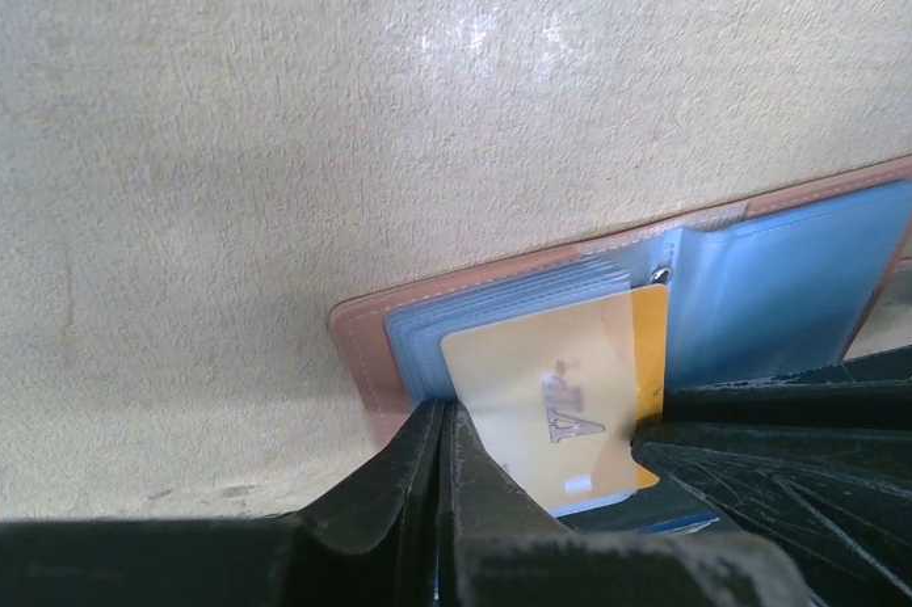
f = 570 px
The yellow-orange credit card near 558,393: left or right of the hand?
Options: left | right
right
